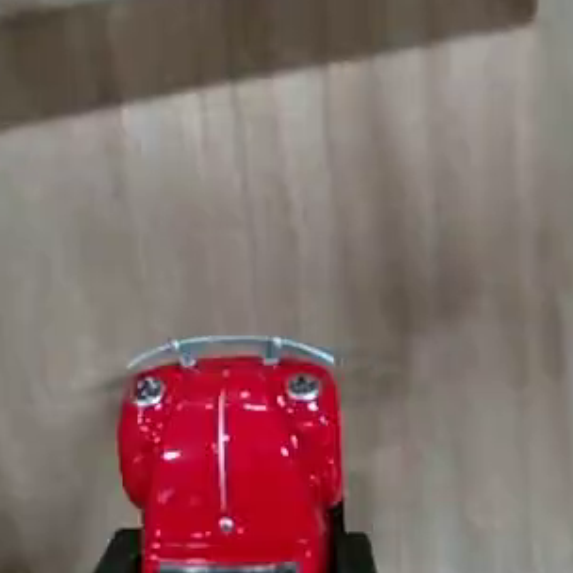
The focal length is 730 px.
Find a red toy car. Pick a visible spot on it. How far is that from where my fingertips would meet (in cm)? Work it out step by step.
Where the fingertips would meet: pixel (245, 568), depth ≈ 15.6 cm
Red toy car: pixel (229, 442), depth ≈ 13.4 cm
Forward = object depth − fingertip depth = 13.4 − 15.6 = -2.2 cm
Right of the fingertips ≈ -0.2 cm
Down from the fingertips ≈ -3.0 cm
Distance = √(forward² + right² + down²) = √((-2.2)² + (-0.2)² + (-3.0)²) = 3.7 cm
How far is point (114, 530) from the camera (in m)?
0.193
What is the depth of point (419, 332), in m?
0.171
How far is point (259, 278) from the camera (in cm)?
17.3
